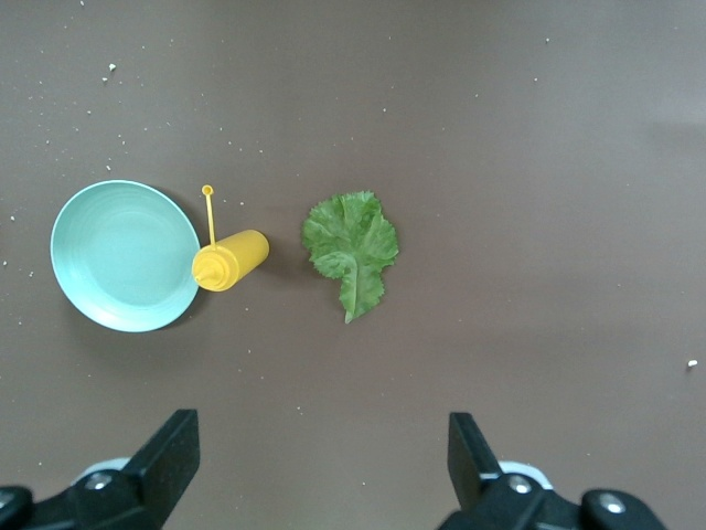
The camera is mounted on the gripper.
Q1. Please give distance of the point at column 445, row 301 from the point at column 618, row 437. Answer in centimeters. Format: JSON
A1. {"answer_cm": 32.1}

Q2. Compute the norm of the vector from the point at column 483, row 244 to the point at column 671, row 497. Answer in centimeters. Format: JSON
A2. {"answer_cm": 46.8}

Q3. At what distance from the camera does the point at column 530, row 425 appear (centimeters)? Format: JSON
A3. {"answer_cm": 59.8}

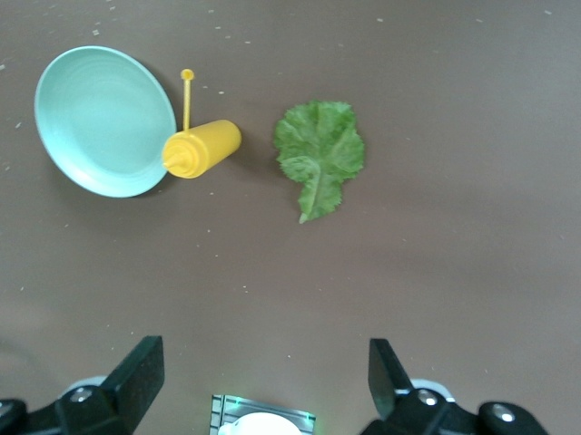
Q4. Please give distance of the point at column 73, row 394 from the point at column 138, row 190. Answer in centimeters. Format: JSON
A4. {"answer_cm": 43.1}

Q5. Compute the norm of the vector from the point at column 458, row 223 to the point at column 543, row 229. Answer in centimeters. Format: JSON
A5. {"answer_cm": 11.4}

Q6. At what distance from the camera does the point at column 543, row 229 appear (centimeters)? Format: JSON
A6. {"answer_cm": 47.9}

